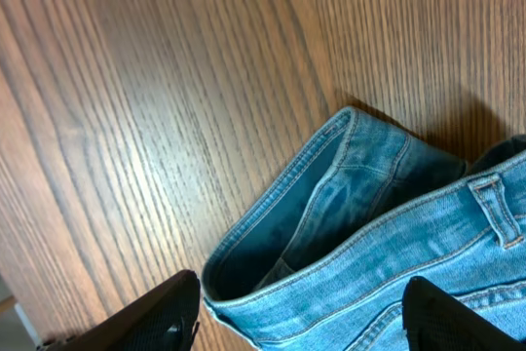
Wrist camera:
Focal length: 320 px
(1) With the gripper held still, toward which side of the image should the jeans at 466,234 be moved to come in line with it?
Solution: left
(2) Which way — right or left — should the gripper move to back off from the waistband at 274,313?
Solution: right
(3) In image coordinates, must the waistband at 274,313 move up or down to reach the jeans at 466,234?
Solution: up
